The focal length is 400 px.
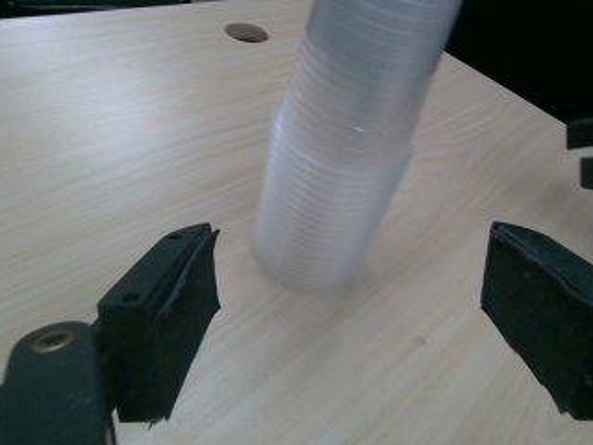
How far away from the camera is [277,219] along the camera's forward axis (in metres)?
0.212

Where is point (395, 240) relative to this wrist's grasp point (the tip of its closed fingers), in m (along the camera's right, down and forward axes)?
(0.058, 0.005, 0.175)

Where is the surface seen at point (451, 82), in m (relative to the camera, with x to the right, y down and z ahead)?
(0.191, -0.173, 0.488)

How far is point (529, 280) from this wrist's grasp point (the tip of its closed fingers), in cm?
4.7

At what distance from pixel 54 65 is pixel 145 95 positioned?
0.081 m

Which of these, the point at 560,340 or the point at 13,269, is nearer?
the point at 560,340

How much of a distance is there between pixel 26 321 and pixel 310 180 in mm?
155

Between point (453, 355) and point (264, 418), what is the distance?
11.7 cm

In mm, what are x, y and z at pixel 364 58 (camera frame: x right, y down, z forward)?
(26, -62, 150)

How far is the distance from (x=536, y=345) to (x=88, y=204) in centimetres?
25.3

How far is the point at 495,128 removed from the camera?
43.2 cm

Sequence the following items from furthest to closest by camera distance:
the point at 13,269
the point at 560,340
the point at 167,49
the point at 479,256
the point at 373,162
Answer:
the point at 167,49
the point at 479,256
the point at 13,269
the point at 373,162
the point at 560,340

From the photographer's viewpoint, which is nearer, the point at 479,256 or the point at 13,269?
the point at 13,269

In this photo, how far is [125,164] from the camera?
28.5 cm

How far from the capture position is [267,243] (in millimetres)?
231

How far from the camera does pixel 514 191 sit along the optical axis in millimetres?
360

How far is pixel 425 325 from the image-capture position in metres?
0.244

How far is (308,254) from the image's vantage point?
218mm

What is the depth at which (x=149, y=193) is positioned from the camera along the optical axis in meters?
0.271

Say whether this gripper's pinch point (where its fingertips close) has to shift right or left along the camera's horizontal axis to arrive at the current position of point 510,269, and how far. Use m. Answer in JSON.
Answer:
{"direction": "right", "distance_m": 0.033}

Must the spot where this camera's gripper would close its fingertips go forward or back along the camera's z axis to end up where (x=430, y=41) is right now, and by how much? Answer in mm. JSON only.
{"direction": "forward", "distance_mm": 36}

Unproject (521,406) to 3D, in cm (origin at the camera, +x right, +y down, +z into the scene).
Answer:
(12.7, 10.4, 22.0)

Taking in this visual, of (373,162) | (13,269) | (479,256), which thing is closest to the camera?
(373,162)

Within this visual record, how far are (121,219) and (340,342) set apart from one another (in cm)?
15.2

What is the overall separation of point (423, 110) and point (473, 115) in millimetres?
65

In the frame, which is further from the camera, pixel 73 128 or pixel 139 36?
pixel 139 36

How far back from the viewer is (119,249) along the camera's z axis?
9.39 inches
